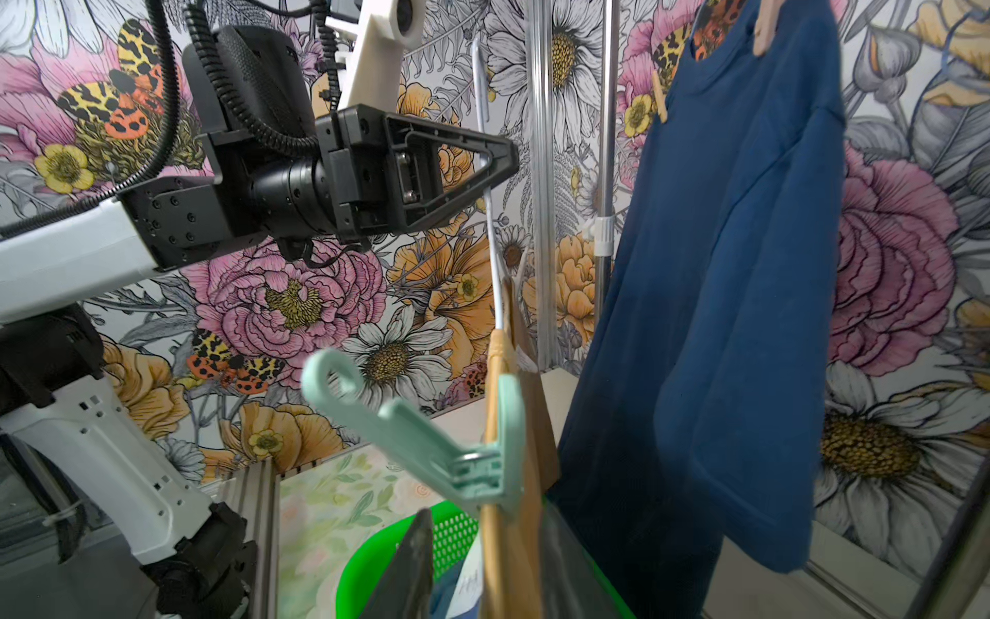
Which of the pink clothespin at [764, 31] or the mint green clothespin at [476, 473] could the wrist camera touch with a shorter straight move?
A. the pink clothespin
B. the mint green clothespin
B
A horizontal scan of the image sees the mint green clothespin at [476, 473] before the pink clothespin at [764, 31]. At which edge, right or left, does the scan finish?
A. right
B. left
A
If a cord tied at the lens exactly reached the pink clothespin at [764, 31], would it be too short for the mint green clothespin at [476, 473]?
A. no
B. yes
A
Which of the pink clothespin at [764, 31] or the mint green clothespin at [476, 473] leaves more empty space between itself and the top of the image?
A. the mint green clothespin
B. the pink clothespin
A
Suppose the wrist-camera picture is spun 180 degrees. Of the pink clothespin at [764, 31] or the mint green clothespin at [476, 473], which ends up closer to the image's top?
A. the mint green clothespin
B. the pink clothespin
A
